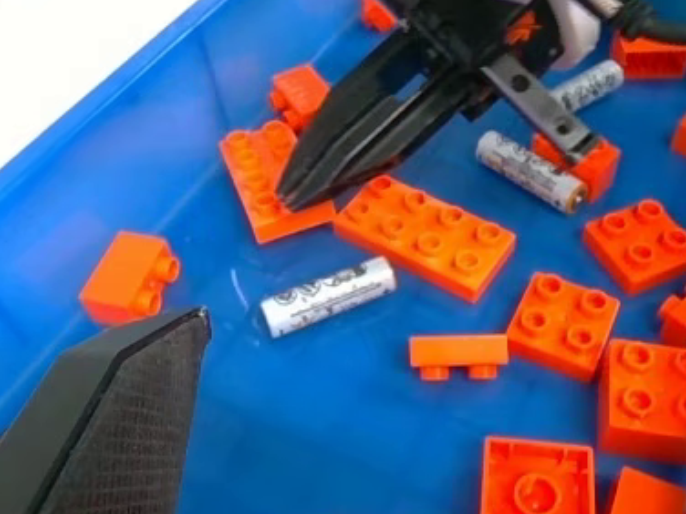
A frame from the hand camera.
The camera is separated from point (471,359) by 21.4 centimeters.
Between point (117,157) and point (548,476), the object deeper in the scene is point (117,157).
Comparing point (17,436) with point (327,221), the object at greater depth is point (327,221).
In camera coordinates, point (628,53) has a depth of 29.8 centimeters.
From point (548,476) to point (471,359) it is 4.3 centimeters.
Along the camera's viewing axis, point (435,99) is 23.5 centimeters out.
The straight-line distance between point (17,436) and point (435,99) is 19.2 centimeters.
